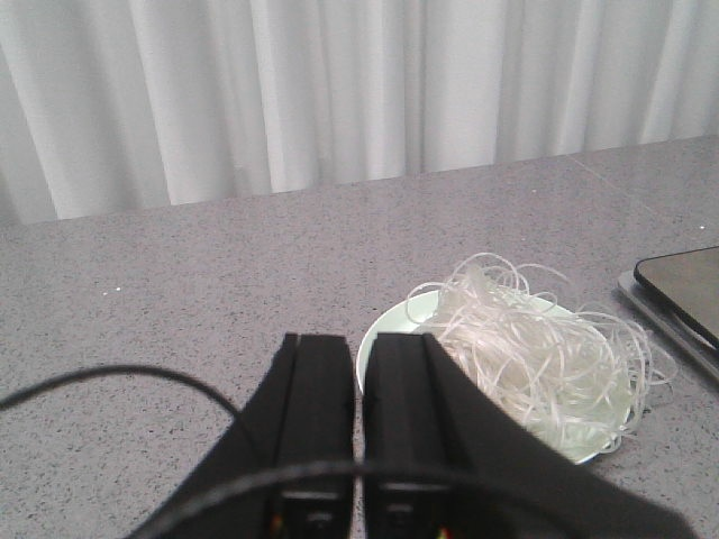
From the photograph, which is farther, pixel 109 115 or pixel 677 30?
pixel 677 30

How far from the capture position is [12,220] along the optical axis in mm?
698

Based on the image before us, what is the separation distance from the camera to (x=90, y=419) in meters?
0.39

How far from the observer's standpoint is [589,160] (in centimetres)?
74.4

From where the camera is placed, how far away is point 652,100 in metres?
0.77

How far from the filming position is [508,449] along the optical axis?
2.90 inches

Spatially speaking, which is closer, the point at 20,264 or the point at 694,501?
the point at 694,501

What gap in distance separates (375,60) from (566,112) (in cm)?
27.7

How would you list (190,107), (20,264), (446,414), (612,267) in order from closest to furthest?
(446,414)
(612,267)
(20,264)
(190,107)

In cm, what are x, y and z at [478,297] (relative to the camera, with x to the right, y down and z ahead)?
(7.6, 3.4, 35.6)

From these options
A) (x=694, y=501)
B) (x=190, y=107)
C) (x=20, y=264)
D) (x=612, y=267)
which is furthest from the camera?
(x=190, y=107)

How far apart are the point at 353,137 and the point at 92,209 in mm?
338

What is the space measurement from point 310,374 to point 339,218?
1.790ft

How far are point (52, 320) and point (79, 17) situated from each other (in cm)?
33.4

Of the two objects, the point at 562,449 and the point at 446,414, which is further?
the point at 562,449

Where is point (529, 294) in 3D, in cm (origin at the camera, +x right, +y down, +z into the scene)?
(14.9, 4.4, 48.6)

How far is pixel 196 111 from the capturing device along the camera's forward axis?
662mm

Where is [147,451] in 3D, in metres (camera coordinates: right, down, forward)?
(-0.140, 0.137, 0.366)

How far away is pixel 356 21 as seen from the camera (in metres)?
0.64

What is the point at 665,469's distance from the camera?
1.083ft

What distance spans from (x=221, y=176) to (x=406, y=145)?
0.799 feet

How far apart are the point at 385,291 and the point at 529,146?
38.7 centimetres

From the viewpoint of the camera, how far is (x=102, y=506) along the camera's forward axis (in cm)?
33.2
